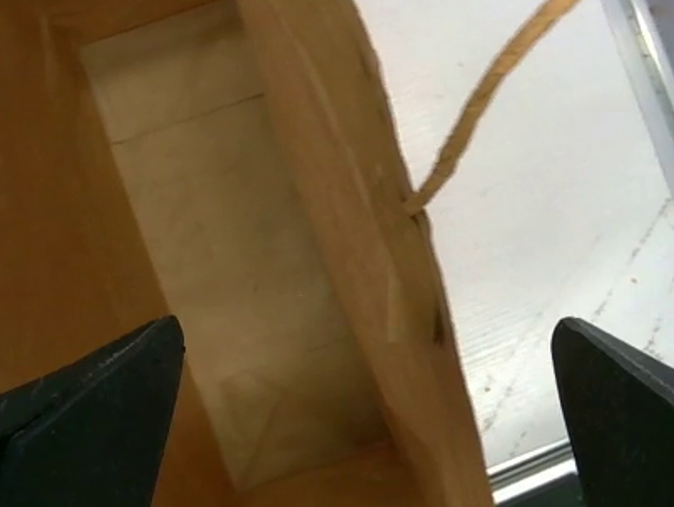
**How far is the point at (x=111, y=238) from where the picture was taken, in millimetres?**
394mm

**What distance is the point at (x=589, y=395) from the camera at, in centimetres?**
12.2cm

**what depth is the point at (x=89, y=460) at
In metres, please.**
0.103m

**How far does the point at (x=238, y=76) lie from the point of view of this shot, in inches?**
17.4in

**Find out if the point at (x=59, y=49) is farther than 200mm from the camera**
Yes

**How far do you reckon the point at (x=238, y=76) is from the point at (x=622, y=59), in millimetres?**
271mm

